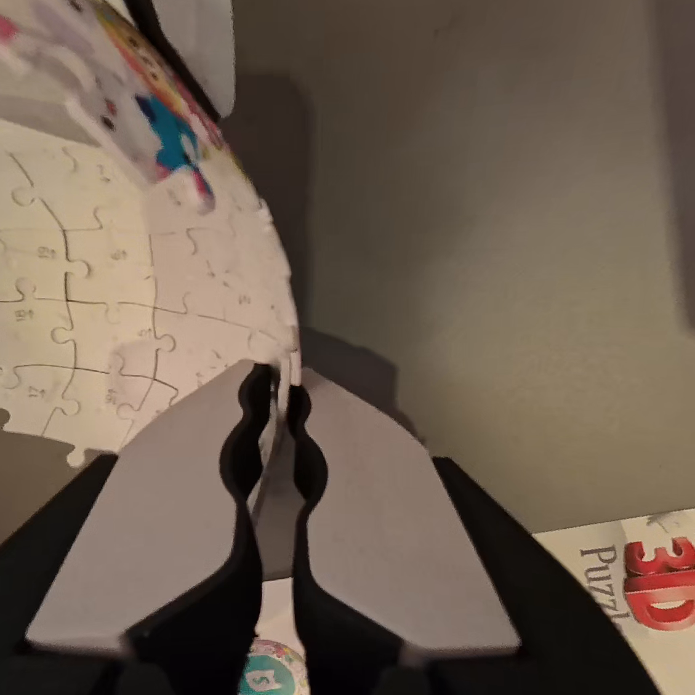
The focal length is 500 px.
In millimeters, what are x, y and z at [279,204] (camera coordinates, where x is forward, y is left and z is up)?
(160, 23, 43)

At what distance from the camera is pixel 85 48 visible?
0.063m

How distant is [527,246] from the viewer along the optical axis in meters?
0.156

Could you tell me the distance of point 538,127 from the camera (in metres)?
0.151

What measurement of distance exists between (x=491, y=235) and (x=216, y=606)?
0.421ft

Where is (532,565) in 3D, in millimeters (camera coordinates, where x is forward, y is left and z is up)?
(75, -27, -33)

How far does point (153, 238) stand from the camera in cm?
15.4

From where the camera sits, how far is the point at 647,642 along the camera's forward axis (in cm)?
16.9

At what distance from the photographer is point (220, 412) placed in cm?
10.1

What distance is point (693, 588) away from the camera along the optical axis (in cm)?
16.5

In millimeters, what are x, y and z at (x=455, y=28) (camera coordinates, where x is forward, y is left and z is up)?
(150, -26, 82)

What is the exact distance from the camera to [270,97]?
0.156 m

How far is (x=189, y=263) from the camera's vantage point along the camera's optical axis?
15.3 cm

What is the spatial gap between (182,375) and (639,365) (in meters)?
0.138
